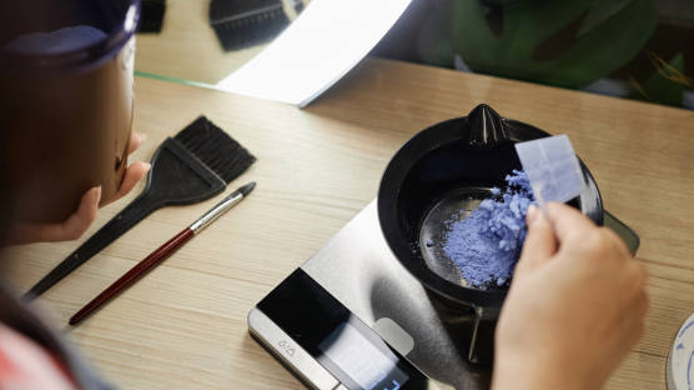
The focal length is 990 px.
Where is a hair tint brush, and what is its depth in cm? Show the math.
Location: (166, 186)
Edges: (24, 296), (231, 139)
Span in pixels = sqrt((231 - 24)**2 + (296 - 139)**2) = 260 px
True span ~ 19.4 cm
Depth = focal length * true span / span in pixels = 990 * 19.4 / 260 = 73.9 cm
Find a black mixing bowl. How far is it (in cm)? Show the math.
Location: (452, 193)
Edges: (417, 278), (497, 115)
Span in pixels = sqrt((497 - 417)**2 + (278 - 115)**2) = 182 px
True span ~ 11.7 cm
Depth = focal length * true span / span in pixels = 990 * 11.7 / 182 = 63.6 cm
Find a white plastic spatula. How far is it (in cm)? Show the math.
Location: (551, 169)
Edges: (534, 140), (569, 199)
Span in pixels = sqrt((569 - 534)**2 + (199 - 140)**2) = 69 px
True span ~ 4.1 cm
Depth = focal length * true span / span in pixels = 990 * 4.1 / 69 = 58.8 cm
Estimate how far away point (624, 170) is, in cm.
75.1
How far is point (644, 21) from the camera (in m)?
0.817
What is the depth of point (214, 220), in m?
0.724
